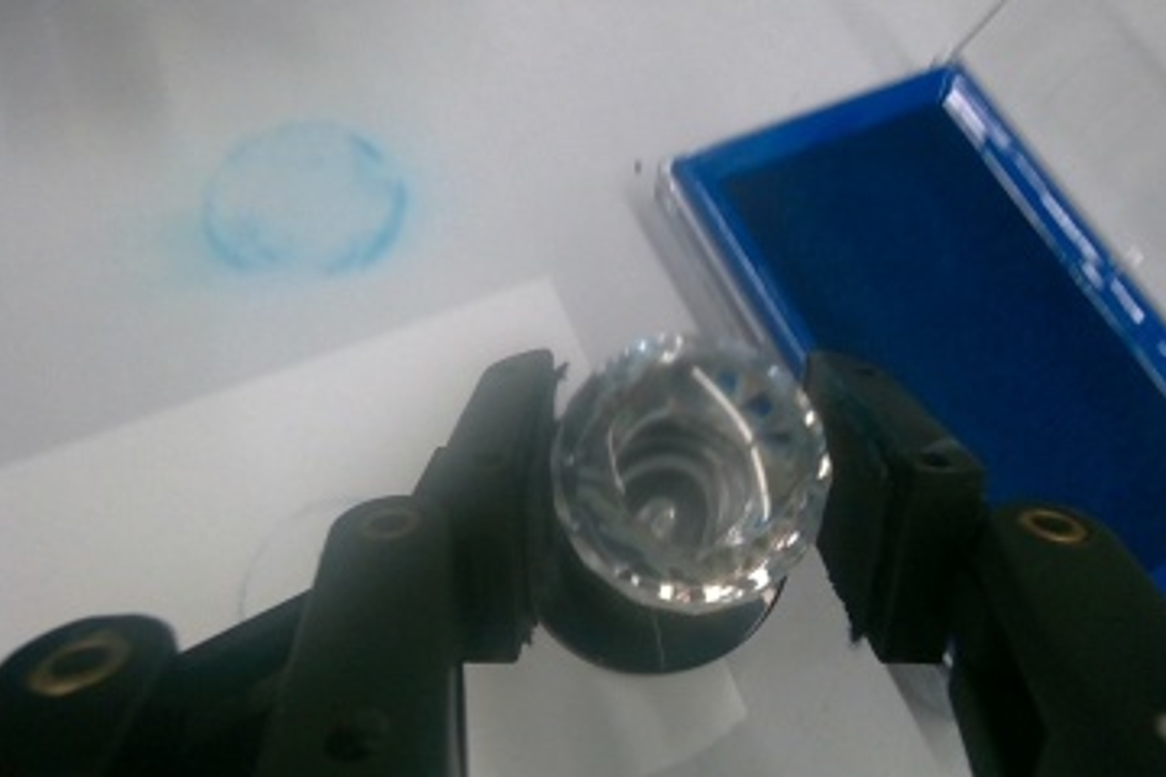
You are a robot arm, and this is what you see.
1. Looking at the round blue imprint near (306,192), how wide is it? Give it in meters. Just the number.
0.047
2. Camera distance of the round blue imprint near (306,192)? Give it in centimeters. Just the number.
17.2
